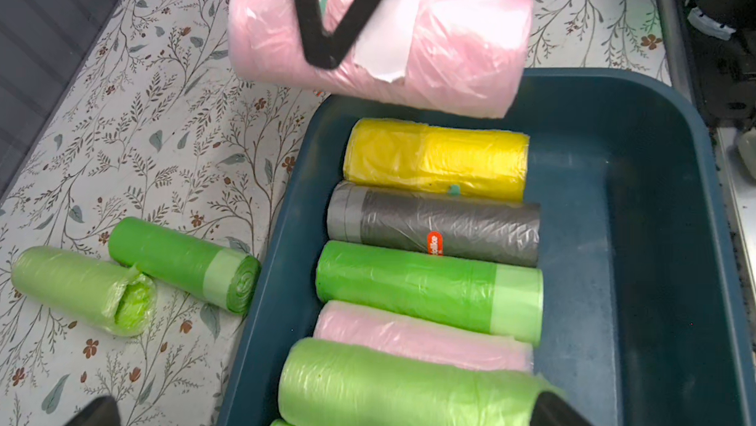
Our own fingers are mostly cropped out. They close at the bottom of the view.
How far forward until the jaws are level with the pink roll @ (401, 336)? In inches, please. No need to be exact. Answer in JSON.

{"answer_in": 5}

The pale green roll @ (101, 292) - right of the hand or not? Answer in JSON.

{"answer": false}

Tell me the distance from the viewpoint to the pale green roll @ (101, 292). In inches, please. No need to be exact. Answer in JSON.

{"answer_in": 14}

